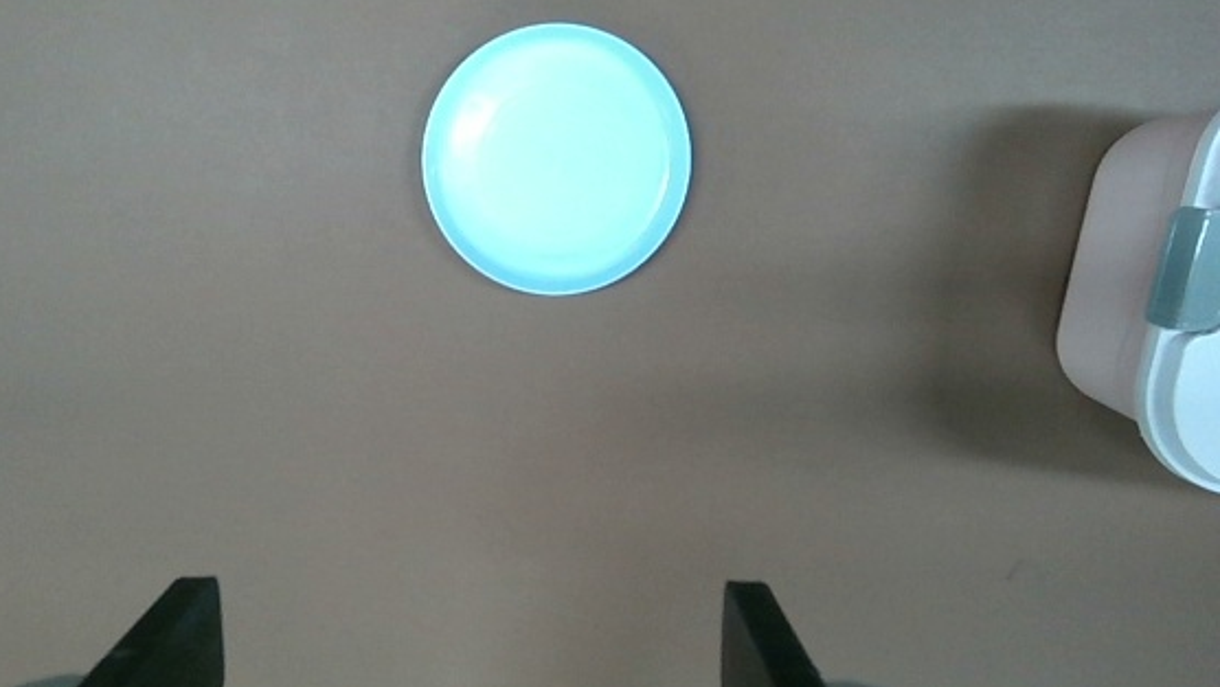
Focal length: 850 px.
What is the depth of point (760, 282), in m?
0.611
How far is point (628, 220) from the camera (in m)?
0.603
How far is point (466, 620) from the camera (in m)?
0.662
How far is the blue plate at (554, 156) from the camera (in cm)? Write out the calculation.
Physical size ≈ 18.6 cm
Edge pixels: (556, 25), (556, 295)
Apparent size = 295 - 25 = 270 px
Depth = focal length × physical size / apparent size = 850 × 18.6 / 270 = 58.6 cm
